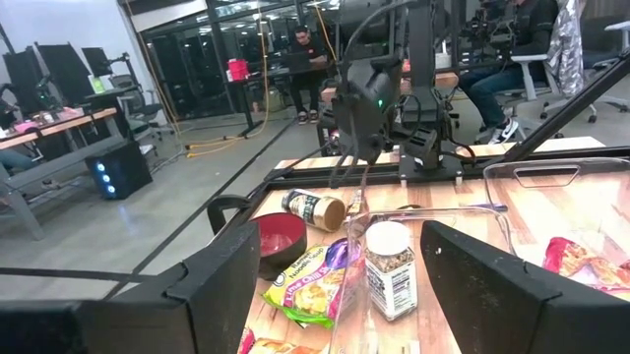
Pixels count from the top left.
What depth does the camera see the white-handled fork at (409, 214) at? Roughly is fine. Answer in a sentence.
I'd need a view that shows the white-handled fork, and this one doesn't.

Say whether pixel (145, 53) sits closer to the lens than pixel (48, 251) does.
No

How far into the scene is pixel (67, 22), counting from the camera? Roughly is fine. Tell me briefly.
The camera depth at pixel (67, 22) is 4.1 m.

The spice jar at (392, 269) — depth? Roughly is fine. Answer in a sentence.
The camera sees the spice jar at (392, 269) at a depth of 0.3 m.

